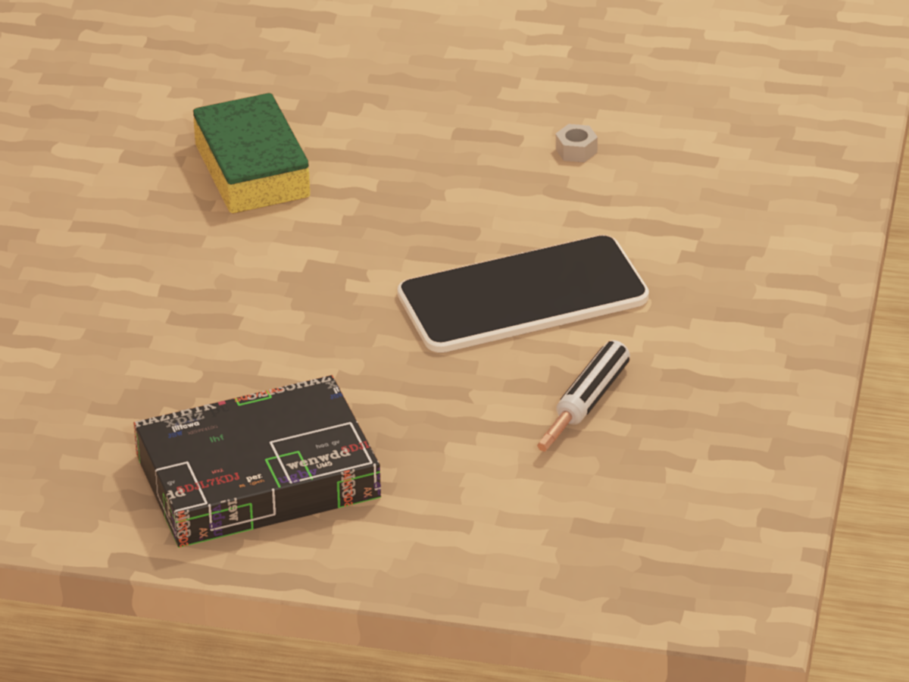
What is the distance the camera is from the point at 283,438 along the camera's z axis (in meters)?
2.27

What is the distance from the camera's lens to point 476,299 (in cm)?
241.3

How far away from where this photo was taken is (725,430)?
2.32 metres

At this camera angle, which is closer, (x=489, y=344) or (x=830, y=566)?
(x=489, y=344)

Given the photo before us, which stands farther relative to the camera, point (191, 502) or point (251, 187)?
point (251, 187)

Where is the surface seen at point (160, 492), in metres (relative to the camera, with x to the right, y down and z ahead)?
(-0.181, 0.093, 2.252)

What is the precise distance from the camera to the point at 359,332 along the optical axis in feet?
7.88

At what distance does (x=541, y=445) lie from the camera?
2.29 metres

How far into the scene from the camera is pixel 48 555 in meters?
2.23

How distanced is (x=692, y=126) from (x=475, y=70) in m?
0.17

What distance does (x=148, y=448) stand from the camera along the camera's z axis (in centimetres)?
226.8

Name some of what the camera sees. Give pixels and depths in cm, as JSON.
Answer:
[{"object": "box", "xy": [257, 461], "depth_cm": 225.8}, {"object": "phone", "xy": [522, 293], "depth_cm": 241.8}]

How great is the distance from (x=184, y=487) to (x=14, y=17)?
58.5 centimetres

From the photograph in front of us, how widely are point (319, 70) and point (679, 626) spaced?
0.63 metres

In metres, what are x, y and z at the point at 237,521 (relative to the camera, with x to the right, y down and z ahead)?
(-0.133, 0.111, 2.242)

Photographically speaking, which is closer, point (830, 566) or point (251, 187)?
point (251, 187)

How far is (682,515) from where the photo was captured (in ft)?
7.40

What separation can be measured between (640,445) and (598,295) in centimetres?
14.6
